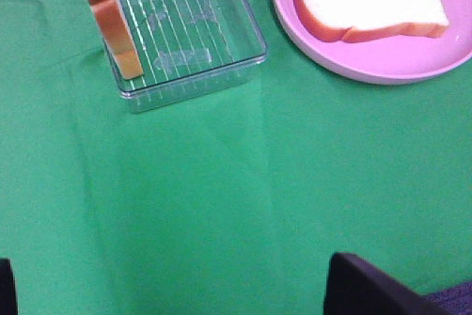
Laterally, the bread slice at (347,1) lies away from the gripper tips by 17.3 cm right.
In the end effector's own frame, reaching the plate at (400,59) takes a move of 22.2 cm right, 1.0 cm up and 34.4 cm forward.
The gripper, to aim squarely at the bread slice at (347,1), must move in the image up.
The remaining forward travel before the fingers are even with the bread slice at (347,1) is 36.4 cm.
